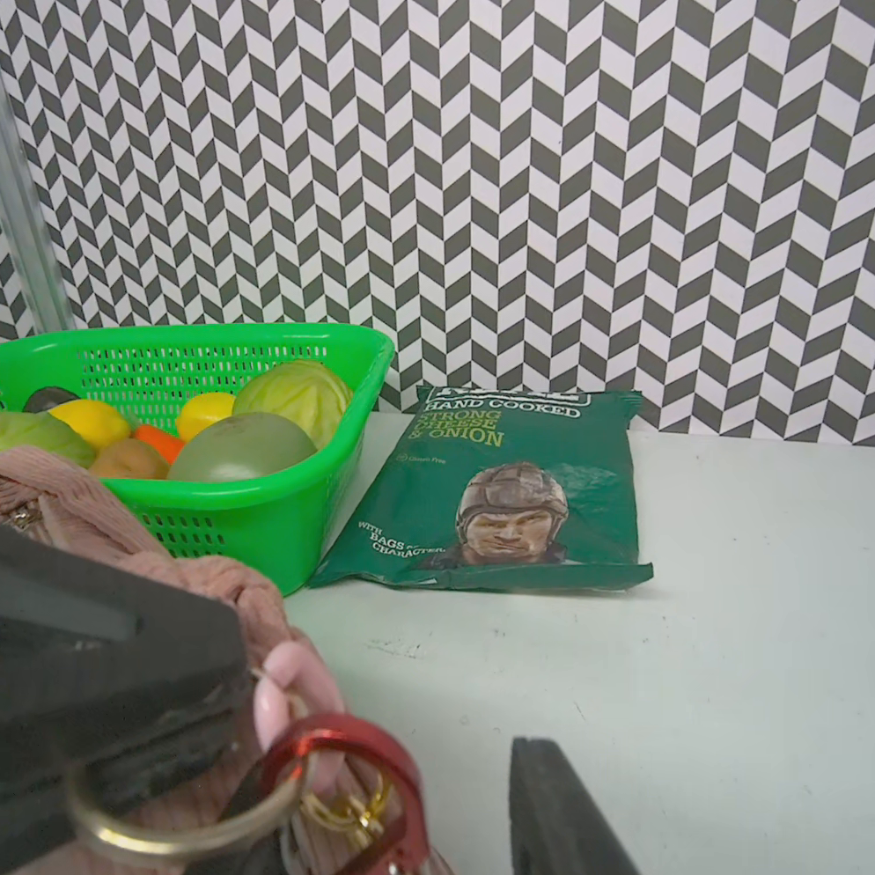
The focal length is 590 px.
| gripper advance to level with the dark green crisp packet | 9.7 inches |
| the dark green crisp packet sideways correction | right 3.3 inches |
